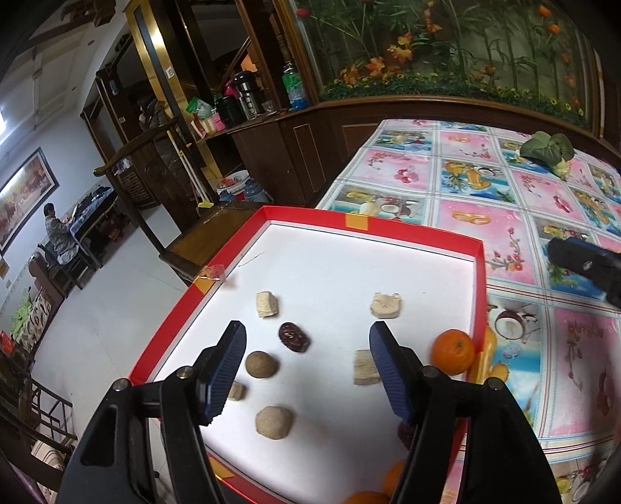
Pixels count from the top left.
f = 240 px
- Is the camera more than 100 centimetres away from pixel <123, 267>? (Y/N)
- Y.
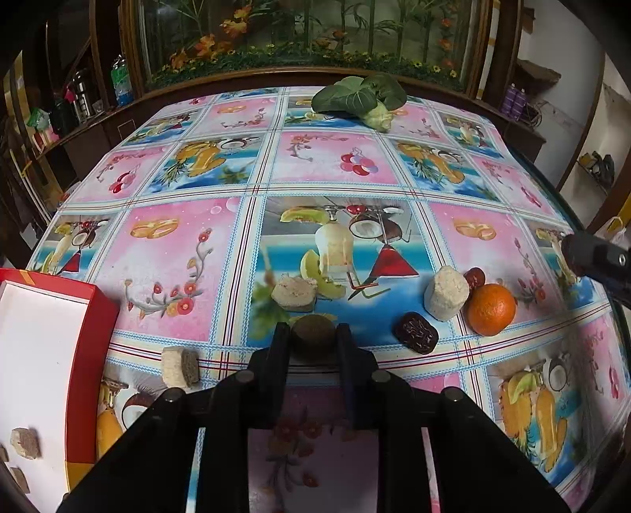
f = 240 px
- Is the camera more than 7.8 centimetres away from pixel <518, 281>? (Y/N)
- Y.
